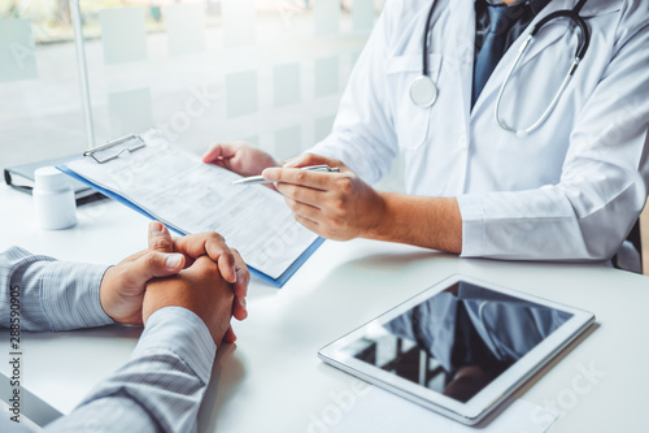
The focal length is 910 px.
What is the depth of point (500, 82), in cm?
126.6
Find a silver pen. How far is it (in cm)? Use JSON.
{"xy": [303, 168], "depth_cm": 114.2}
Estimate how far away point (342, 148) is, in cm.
138.1
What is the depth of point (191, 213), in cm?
107.7
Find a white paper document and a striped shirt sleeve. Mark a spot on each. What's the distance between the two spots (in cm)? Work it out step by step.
White paper document: pixel (200, 199), depth ≈ 111.0 cm
Striped shirt sleeve: pixel (152, 381), depth ≈ 78.0 cm
Offset across the image ≈ 16.3 cm
Depth offset = 111.0 − 78.0 = 33.0 cm
Straight-line distance = √(offset across the image² + depth offset²) = √(16.3² + 33.0²) = 36.8 cm
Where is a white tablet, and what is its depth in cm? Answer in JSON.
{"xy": [458, 346], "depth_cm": 86.9}
